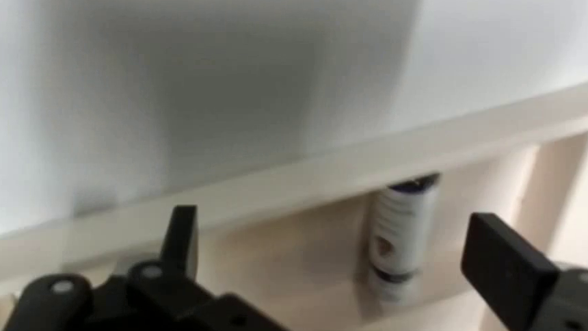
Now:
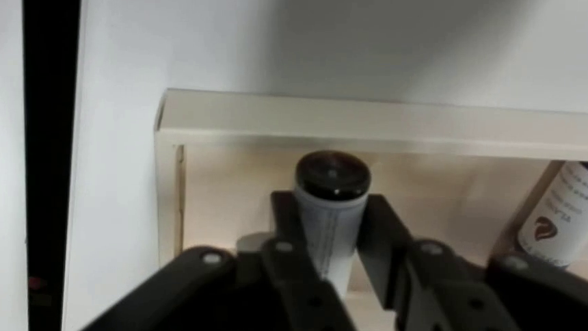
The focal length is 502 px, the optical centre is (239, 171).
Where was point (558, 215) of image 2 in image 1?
[388, 232]
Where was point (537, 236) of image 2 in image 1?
[382, 254]
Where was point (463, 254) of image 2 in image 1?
[334, 287]
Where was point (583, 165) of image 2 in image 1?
[390, 188]
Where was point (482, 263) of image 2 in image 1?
[354, 289]
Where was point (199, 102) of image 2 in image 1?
[2, 248]
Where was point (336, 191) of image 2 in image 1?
hidden
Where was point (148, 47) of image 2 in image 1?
out of view
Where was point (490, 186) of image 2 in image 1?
[326, 223]
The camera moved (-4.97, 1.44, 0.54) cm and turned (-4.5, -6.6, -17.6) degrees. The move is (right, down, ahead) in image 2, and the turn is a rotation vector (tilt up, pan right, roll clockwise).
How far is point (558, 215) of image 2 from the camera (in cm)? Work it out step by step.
In image 1: (388, 232)
Lens distortion: small
Corrected for the turn = (388, 232) rotated by (4.5, 6.6, 17.6) degrees = (430, 247)
Disparity in x = 430 - 558 = -128 px
Pixels from centre = 430 - 239 = 191 px
Depth = (focal length × move right - pixels from centre × move ahead) / disparity = (502 × (-4.97) - 191 × 0.54) / (-128) = (-2494.94 - 103.14) / (-128) = -2598.08 / (-128) = 20.3 cm
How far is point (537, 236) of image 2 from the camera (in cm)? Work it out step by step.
In image 1: (382, 254)
Lens distortion: small
Corrected for the turn = (382, 254) rotated by (4.5, 6.6, 17.6) degrees = (417, 266)
Disparity in x = 417 - 537 = -120 px
Pixels from centre = 417 - 239 = 178 px
Depth = (focal length × move right - pixels from centre × move ahead) / disparity = (502 × (-4.97) - 178 × 0.54) / (-120) = (-2494.94 - 96.12) / (-120) = -2591.06 / (-120) = 21.6 cm
